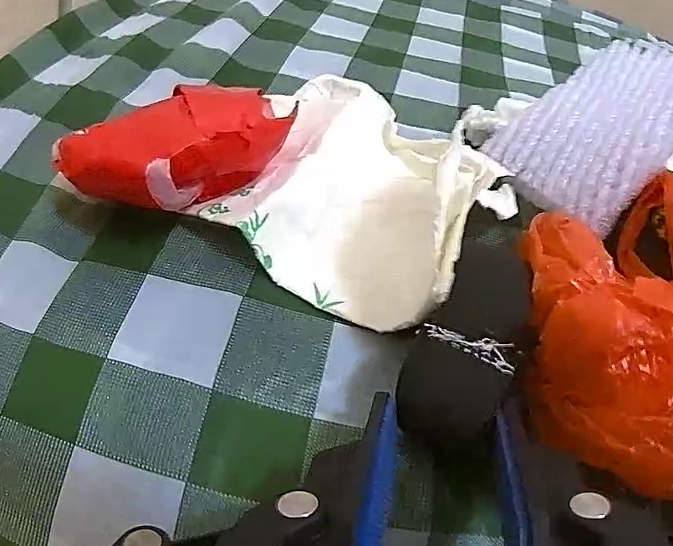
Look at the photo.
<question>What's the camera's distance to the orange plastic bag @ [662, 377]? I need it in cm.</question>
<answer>9 centimeters</answer>
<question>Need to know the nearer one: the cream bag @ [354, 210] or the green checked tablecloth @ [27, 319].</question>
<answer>the green checked tablecloth</answer>
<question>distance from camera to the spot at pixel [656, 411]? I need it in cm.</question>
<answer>9 centimeters</answer>
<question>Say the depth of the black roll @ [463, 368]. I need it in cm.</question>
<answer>12 centimeters</answer>
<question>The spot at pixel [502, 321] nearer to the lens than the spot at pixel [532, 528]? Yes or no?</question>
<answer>no</answer>
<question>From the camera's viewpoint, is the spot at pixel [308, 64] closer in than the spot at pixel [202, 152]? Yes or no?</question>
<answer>no</answer>
